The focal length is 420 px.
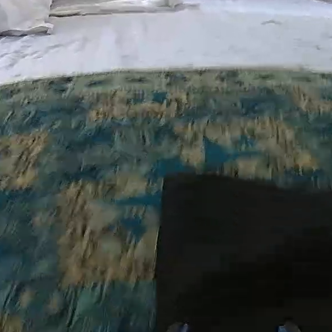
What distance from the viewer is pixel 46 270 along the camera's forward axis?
234 millimetres

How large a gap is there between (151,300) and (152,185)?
0.381ft

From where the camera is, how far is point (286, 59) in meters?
0.662

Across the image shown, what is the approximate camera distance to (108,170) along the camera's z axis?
1.102ft

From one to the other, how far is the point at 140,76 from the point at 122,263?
1.184 ft

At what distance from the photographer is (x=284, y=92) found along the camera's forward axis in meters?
0.504

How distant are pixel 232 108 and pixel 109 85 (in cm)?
16.2

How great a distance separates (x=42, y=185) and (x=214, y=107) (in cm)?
21.3

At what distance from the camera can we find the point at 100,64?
64.0 cm

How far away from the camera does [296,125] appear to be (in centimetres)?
41.2

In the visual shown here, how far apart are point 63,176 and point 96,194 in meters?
0.042

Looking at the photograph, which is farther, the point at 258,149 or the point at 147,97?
the point at 147,97

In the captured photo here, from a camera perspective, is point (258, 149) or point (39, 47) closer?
point (258, 149)

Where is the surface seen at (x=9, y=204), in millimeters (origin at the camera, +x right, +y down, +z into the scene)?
(-116, 25, 299)

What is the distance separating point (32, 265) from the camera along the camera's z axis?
9.38 inches

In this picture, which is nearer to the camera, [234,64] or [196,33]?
[234,64]

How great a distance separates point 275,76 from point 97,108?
0.249 meters

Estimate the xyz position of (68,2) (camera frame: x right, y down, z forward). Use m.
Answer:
(-0.365, -0.587, 1.422)

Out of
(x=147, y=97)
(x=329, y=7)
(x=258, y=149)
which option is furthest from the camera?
(x=329, y=7)

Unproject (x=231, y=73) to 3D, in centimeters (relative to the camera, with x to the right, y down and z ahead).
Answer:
(8.6, -12.8, 56.7)

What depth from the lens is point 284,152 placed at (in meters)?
0.358

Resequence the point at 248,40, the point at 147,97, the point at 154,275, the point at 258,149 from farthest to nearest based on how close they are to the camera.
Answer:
the point at 248,40
the point at 147,97
the point at 258,149
the point at 154,275

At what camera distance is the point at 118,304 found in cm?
21.0
